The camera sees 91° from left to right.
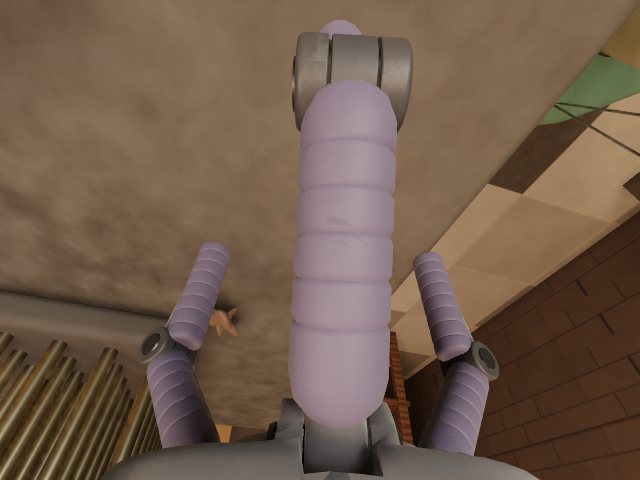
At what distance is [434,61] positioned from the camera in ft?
0.737

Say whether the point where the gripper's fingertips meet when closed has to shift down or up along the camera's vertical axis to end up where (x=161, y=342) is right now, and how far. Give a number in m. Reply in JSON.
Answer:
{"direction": "down", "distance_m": 0.050}

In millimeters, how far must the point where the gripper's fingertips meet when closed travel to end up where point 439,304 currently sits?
61

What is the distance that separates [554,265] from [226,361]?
178.8 centimetres

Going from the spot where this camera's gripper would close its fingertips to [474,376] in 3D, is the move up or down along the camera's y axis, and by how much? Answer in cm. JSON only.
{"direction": "down", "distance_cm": 6.0}

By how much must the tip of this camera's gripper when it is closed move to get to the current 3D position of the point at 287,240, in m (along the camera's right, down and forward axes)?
(-0.040, 0.014, 0.229)

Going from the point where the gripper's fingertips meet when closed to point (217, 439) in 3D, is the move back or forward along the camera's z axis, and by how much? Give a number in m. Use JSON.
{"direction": "back", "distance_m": 0.046}

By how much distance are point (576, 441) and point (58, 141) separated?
206.7 cm

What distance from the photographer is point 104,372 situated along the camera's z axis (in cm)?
43.2

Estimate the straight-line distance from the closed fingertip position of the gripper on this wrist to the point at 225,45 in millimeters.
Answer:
166

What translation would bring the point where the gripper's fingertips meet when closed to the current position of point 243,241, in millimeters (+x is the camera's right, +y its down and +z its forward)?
(-90, 16, 231)

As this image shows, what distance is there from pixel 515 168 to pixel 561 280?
0.817m

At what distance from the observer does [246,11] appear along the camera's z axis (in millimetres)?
206

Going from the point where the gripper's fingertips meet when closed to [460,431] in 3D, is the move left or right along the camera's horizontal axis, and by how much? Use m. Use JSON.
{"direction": "right", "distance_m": 0.037}

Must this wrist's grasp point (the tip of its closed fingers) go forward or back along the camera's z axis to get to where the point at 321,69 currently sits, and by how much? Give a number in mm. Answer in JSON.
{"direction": "back", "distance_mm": 89}

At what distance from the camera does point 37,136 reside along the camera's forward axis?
0.895 feet

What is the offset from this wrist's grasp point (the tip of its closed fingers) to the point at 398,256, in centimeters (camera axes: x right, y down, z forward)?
(9.1, 3.4, 24.4)

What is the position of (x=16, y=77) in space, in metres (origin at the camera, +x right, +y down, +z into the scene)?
(-0.230, -0.123, 0.238)

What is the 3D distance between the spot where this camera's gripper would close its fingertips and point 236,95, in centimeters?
16.5

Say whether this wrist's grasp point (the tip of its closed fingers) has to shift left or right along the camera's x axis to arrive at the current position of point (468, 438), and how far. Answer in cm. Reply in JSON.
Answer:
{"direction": "right", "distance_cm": 3.9}
